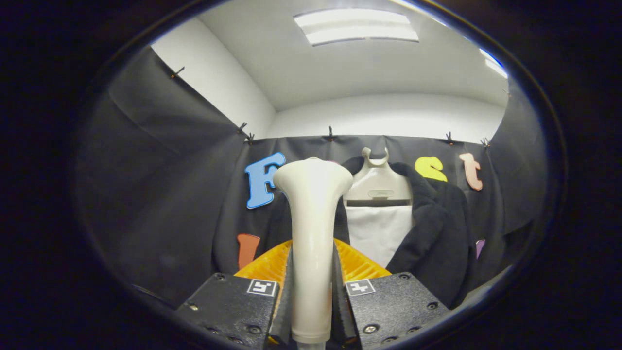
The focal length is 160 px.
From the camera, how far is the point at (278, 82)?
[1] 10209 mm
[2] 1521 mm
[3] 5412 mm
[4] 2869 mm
[2] 1521 mm
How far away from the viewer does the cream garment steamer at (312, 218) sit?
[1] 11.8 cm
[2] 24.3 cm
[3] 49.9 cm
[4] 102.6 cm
[1] 11.8 cm
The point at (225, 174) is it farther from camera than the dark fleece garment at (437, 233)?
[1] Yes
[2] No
[1] Yes
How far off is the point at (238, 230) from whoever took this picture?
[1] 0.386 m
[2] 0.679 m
[2] 0.679 m
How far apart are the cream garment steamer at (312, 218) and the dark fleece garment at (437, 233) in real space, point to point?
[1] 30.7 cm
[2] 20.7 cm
[2] 20.7 cm
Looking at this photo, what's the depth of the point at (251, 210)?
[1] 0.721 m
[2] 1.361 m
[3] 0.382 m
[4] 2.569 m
[1] 0.721 m
